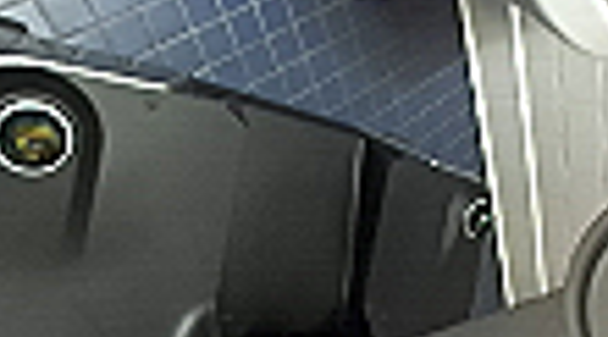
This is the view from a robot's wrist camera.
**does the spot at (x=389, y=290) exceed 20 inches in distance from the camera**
Yep.

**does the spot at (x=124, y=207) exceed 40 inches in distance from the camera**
Nope.

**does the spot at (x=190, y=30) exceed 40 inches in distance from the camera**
Nope.

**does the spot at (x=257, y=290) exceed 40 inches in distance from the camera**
Nope.

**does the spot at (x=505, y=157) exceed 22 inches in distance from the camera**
Yep.

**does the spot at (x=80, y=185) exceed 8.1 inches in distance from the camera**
Yep.

